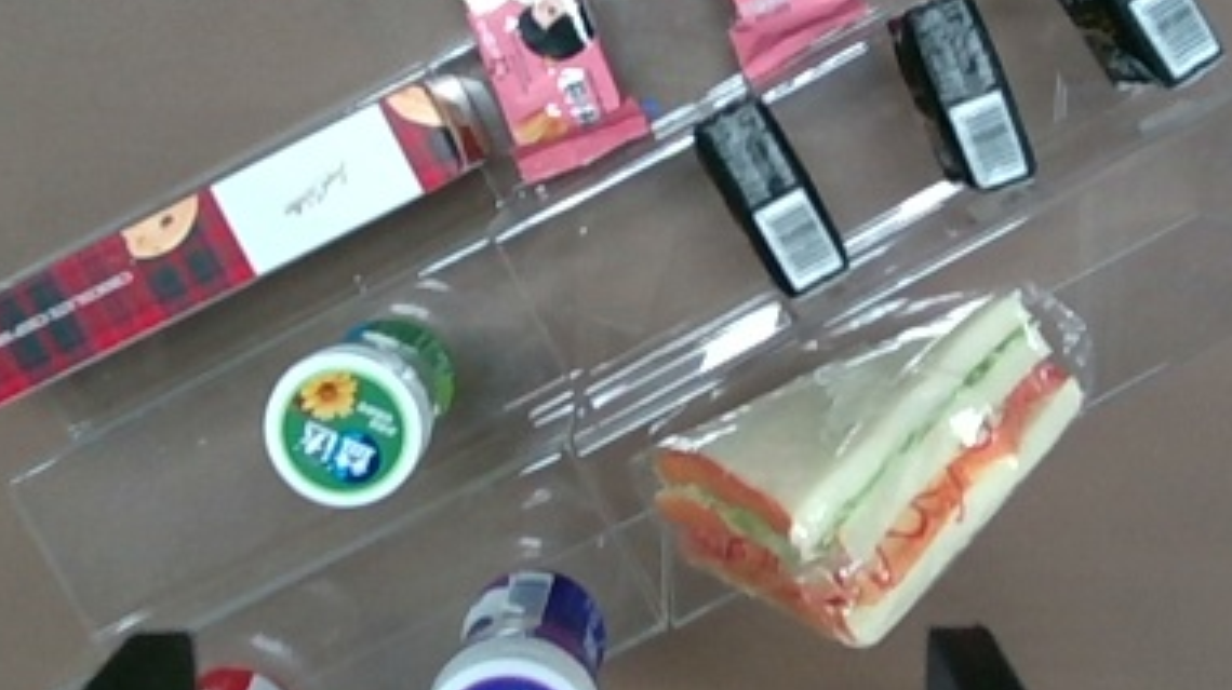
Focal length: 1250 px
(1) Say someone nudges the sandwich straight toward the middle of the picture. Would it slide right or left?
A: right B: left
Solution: B
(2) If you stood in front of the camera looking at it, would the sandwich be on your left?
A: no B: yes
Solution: B
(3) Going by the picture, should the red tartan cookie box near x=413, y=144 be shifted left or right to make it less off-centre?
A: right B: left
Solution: A
